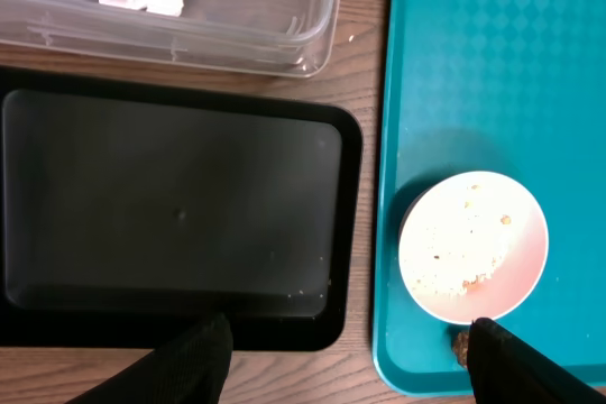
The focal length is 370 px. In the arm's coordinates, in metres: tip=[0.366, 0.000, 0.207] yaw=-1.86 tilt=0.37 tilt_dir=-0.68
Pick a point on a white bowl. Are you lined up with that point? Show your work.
White bowl: at (474, 245)
Going straight down, the gripper lands at: (312, 214)
Error right in the picture ≈ 0.136 m
Error up in the picture ≈ -0.025 m
Picture right, in the arm's axes = (cos(yaw), sin(yaw)) = (cos(-1.86), sin(-1.86)) = (-0.285, -0.958)
Picture up, in the arm's axes = (-sin(yaw), cos(yaw)) = (0.958, -0.285)
Move = error right × picture right + error up × picture up = 0.136 × (-0.285, -0.958) + (-0.025) × (0.958, -0.285) = (-0.063, -0.123) m
Goal = tip + move = (0.366, 0.000) + (-0.063, -0.123) = (0.303, -0.123) m
Distance to move = √((-0.063)² + (-0.123)²) = 0.138 m
Lined up (within 0.02 m)? 0.138 ≥ 0.02, so no
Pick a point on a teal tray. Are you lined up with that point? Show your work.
Teal tray: at (575, 101)
Going straight down, the gripper lands at: (312, 214)
Error right in the picture ≈ 0.232 m
Error up in the picture ≈ 0.099 m
Picture right, in the arm's axes = (cos(yaw), sin(yaw)) = (cos(-1.86), sin(-1.86)) = (-0.285, -0.958)
Picture up, in the arm's axes = (-sin(yaw), cos(yaw)) = (0.958, -0.285)
Move = error right × picture right + error up × picture up = 0.232 × (-0.285, -0.958) + 0.099 × (0.958, -0.285) = (0.029, -0.250) m
Goal = tip + move = (0.366, 0.000) + (0.029, -0.250) = (0.395, -0.250) m
Distance to move = √(0.029² + (-0.250)²) = 0.252 m
Lined up (within 0.02 m)? 0.252 ≥ 0.02, so no
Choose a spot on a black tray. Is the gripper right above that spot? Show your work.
Black tray: at (171, 202)
Going straight down, the gripper lands at: (312, 214)
Error right in the picture ≈ -0.111 m
Error up in the picture ≈ 0.011 m
Picture right, in the arm's axes = (cos(yaw), sin(yaw)) = (cos(-1.86), sin(-1.86)) = (-0.285, -0.958)
Picture up, in the arm's axes = (-sin(yaw), cos(yaw)) = (0.958, -0.285)
Move = error right × picture right + error up × picture up = -0.111 × (-0.285, -0.958) + 0.011 × (0.958, -0.285) = (0.042, 0.103) m
Goal = tip + move = (0.366, 0.000) + (0.042, 0.103) = (0.408, 0.103) m
Distance to move = √(0.042² + 0.103²) = 0.111 m
Lined up (within 0.02 m)? 0.111 ≥ 0.02, so no
